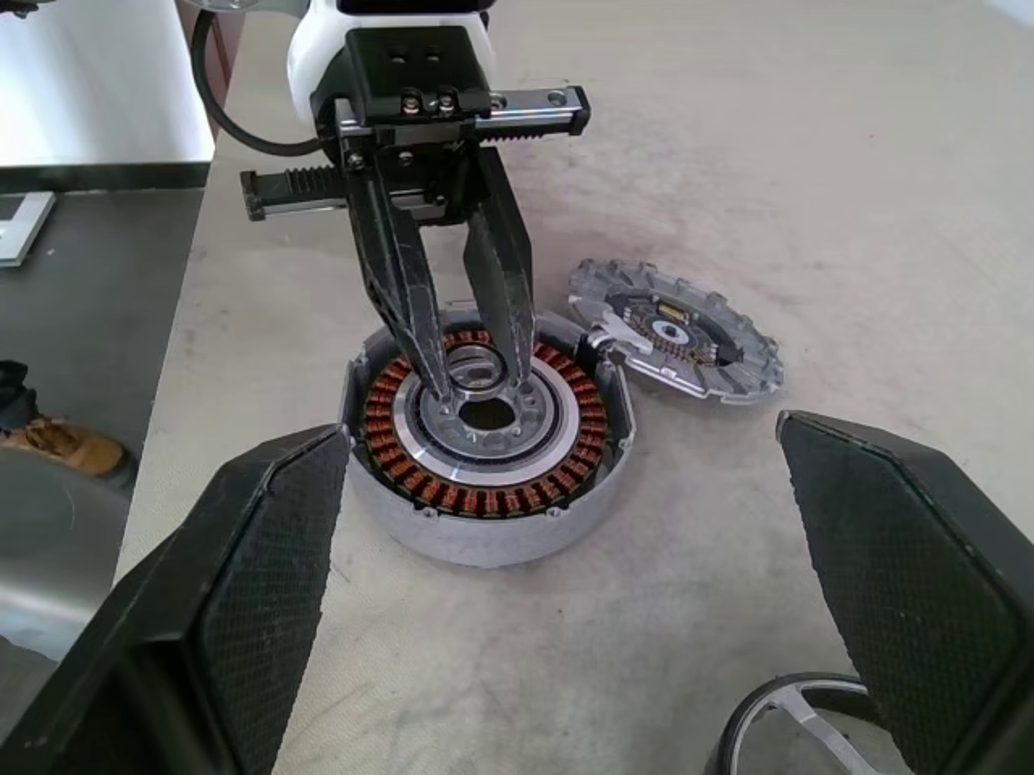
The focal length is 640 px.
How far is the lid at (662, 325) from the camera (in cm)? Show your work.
Real size: about 8.8 cm
Edges: (571, 285), (782, 378)
Apparent size = sqrt((782 - 571)^2 + (378 - 285)^2) = 231 px
Distance = focal length * real size / apparent size = 640 * 8.8 / 231 = 24.4 cm
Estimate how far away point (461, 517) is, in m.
0.176
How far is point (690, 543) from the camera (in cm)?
19.7
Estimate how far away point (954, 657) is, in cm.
6.3
